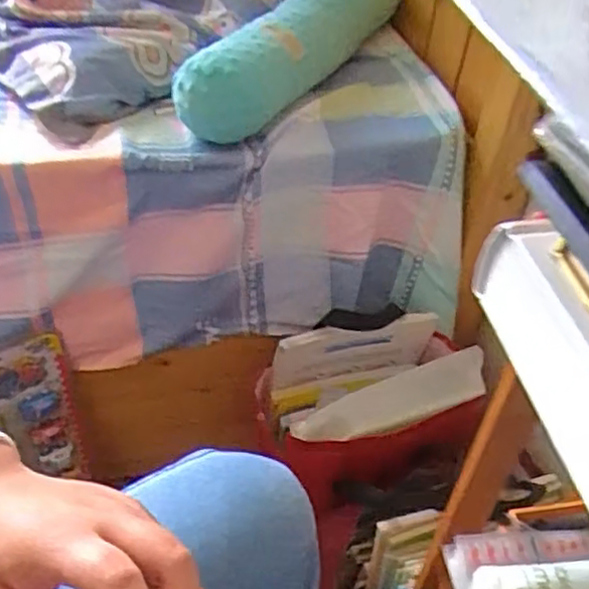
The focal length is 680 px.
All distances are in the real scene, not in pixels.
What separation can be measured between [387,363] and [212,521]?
44.8 cm

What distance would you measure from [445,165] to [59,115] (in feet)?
1.443

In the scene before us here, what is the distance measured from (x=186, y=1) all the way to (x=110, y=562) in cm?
87.2

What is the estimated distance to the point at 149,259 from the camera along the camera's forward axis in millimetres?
788

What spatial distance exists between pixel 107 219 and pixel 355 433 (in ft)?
1.165

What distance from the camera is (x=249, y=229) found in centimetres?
79.2

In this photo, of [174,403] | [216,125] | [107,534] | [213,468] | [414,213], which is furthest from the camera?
[174,403]

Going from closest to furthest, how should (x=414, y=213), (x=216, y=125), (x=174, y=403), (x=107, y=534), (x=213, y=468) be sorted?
(x=107, y=534)
(x=213, y=468)
(x=216, y=125)
(x=414, y=213)
(x=174, y=403)

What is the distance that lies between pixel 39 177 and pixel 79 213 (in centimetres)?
5.5

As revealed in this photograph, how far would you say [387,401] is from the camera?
0.763m

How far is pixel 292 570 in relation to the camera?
506mm

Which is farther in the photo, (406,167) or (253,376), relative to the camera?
(253,376)

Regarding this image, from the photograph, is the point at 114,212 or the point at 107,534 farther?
the point at 114,212

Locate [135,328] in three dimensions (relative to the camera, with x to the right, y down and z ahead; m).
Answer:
(-0.196, 0.042, 0.845)

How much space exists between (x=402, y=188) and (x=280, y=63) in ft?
0.667

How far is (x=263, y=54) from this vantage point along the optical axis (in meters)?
0.733

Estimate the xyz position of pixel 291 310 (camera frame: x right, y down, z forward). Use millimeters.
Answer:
(-4, 21, 872)

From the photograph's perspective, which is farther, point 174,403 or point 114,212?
point 174,403

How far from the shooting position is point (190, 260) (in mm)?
801

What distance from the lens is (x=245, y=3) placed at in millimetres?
901

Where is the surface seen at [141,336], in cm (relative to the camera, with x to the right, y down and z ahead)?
(-19.1, 5.3, 85.5)

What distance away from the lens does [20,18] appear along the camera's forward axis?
0.864 metres

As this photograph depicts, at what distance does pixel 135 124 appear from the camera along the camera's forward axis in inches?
30.21
